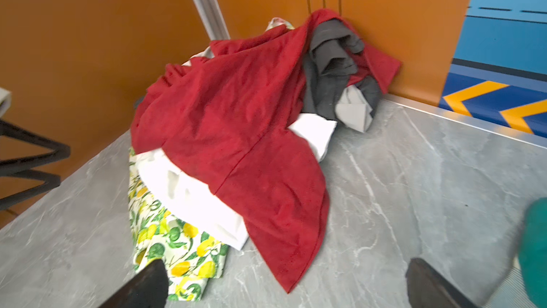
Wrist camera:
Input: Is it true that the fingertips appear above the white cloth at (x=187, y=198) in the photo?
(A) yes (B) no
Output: (B) no
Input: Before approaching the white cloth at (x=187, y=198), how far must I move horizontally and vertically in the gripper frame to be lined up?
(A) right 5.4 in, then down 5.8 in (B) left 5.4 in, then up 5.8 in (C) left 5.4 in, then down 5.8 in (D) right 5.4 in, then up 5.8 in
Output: (C) left 5.4 in, then down 5.8 in
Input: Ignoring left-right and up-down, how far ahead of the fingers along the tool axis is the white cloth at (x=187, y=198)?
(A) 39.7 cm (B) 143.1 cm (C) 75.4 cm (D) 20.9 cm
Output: (D) 20.9 cm
